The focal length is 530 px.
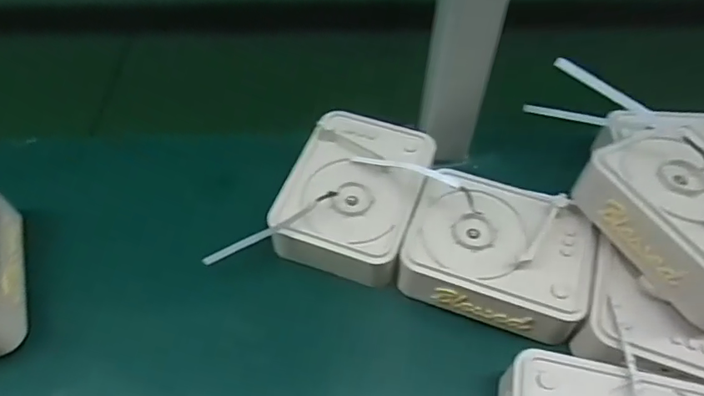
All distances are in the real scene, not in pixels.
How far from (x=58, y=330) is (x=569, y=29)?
620 millimetres

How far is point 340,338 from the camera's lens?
0.403m

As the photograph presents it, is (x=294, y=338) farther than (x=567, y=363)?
Yes

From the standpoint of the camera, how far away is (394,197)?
1.288 ft

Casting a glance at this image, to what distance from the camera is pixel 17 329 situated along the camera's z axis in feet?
1.182

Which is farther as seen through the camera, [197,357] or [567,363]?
[197,357]

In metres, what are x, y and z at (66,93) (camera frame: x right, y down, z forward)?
(-0.411, -0.150, 0.759)

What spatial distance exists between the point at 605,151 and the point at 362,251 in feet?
0.586

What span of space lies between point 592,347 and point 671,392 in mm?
54

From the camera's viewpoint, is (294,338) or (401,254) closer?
(401,254)

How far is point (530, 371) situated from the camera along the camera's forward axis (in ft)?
1.039

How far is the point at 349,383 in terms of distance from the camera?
1.273 feet

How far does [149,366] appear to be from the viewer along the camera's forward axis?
380 mm

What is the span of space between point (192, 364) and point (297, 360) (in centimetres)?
7.7

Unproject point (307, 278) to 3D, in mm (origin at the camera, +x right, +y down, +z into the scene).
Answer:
(-36, 65, 425)

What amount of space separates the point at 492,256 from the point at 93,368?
289mm

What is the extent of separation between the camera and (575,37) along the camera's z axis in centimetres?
63.4

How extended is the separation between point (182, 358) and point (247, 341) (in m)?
0.048

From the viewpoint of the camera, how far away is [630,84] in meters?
0.585

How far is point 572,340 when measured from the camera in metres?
0.363

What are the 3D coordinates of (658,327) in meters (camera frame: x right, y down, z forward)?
(0.193, 0.081, 0.331)
